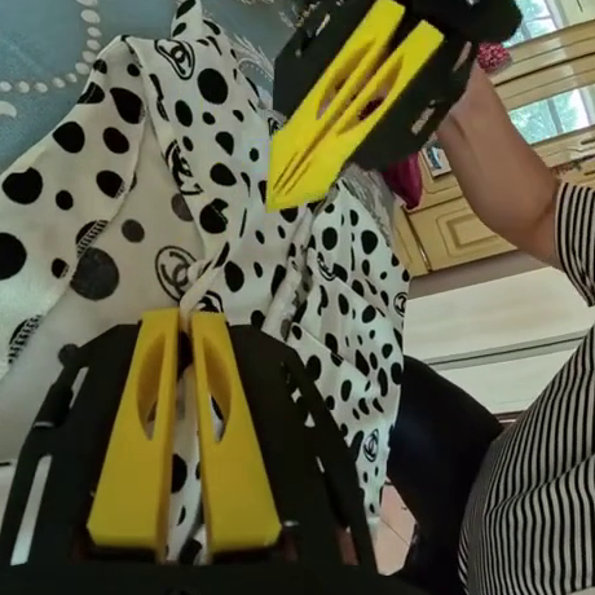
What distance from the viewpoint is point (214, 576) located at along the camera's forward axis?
47 millimetres

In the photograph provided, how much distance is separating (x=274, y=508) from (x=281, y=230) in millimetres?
346

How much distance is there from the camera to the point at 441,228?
2.158m

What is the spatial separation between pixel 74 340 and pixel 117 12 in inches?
13.00

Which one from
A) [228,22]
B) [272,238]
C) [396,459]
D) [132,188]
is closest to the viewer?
[132,188]

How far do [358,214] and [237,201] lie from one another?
267 millimetres

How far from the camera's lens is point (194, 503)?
0.194 metres

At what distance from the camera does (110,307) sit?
198 mm

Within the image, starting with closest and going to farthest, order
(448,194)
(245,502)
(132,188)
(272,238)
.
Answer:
(245,502) → (132,188) → (272,238) → (448,194)

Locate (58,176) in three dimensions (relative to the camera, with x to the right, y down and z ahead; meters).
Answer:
(-0.137, -0.077, 0.181)

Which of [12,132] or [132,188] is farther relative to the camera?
[132,188]

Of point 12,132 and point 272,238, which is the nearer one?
point 12,132

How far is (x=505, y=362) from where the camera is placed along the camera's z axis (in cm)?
254.6

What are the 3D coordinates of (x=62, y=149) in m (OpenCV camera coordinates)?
(-0.138, -0.097, 0.186)

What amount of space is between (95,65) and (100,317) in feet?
0.663

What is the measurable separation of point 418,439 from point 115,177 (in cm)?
61.0

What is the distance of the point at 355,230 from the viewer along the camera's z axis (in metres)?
0.537

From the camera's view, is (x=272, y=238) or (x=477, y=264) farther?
(x=477, y=264)

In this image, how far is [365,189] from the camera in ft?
2.371

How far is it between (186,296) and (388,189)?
770 millimetres

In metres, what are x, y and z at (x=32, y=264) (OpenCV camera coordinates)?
(-0.136, -0.021, 0.157)

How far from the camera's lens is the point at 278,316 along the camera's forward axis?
34.0 centimetres

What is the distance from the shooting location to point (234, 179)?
32.2 centimetres
